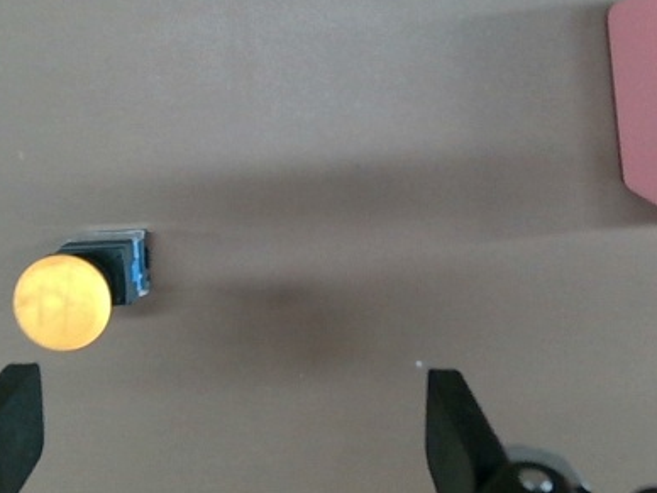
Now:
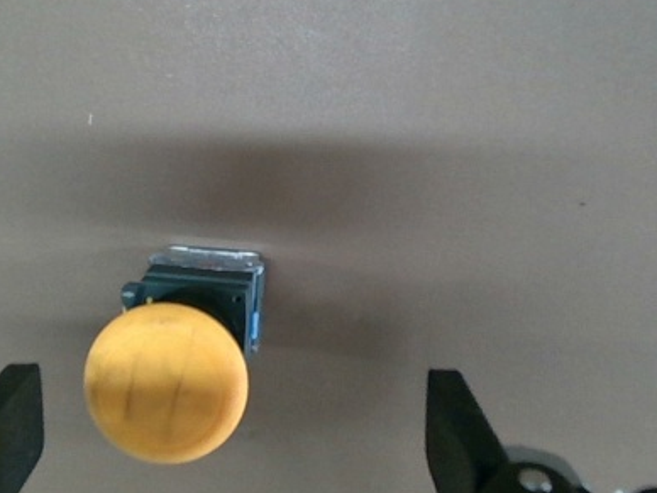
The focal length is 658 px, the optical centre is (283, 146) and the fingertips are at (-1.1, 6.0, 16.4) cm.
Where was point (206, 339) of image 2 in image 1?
[80, 272]
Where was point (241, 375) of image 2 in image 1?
[104, 291]
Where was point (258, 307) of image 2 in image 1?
[137, 261]
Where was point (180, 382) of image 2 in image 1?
[67, 298]
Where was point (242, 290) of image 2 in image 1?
[121, 249]
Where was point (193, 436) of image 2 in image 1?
[80, 330]
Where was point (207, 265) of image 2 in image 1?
[105, 238]
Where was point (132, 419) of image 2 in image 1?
[43, 324]
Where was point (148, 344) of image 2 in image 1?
[46, 278]
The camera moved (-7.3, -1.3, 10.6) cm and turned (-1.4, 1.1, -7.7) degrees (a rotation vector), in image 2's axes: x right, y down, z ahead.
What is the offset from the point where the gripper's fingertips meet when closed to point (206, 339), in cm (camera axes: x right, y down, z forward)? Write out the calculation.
Same point in image 1: (80, 272)
Lens distortion: small
Corrected for the turn = (80, 272) rotated by (1.4, -1.1, 7.7) degrees = (53, 227)
Shift in x = 53 − 206 = -153 px
Pixels from centre = 53 − 283 = -230 px
Depth = (focal length × move right − pixels from centre × move ahead) / shift = (658 × (-7.3) − (-230) × 10.6) / (-153) = (-4803.4 − (-2438)) / (-153) = -2365.4 / (-153) = 15.5 cm
Right of the camera = (x − centre x) × depth / focal length = (206 − 283) × 15.5 / 658 = -1.8 cm
Down from the camera = (y − centre y) × depth / focal length = (339 − 146) × 15.5 / 658 = 4.5 cm
Offset = (right, down, depth) − fingertips = (-1.8, 4.5, 15.5) − (-1.1, 6.0, 16.4) = (-0.7, -1.5, -0.9) cm
Between the fingers? maybe
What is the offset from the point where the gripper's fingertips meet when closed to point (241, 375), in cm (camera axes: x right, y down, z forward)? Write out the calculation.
Same point in image 1: (104, 291)
Lens distortion: small
Corrected for the turn = (104, 291) rotated by (1.4, -1.1, 7.7) degrees = (74, 249)
Shift in x = 74 − 241 = -167 px
Pixels from centre = 74 − 283 = -209 px
Depth = (focal length × move right − pixels from centre × move ahead) / shift = (658 × (-7.3) − (-209) × 10.6) / (-167) = (-4803.4 − (-2215.4)) / (-167) = -2588 / (-167) = 15.5 cm
Right of the camera = (x − centre x) × depth / focal length = (241 − 283) × 15.5 / 658 = -1.0 cm
Down from the camera = (y − centre y) × depth / focal length = (375 − 146) × 15.5 / 658 = 5.4 cm
Offset = (right, down, depth) − fingertips = (-1.0, 5.4, 15.5) − (-1.1, 6.0, 16.4) = (0.1, -0.6, -0.9) cm
Between the fingers? yes
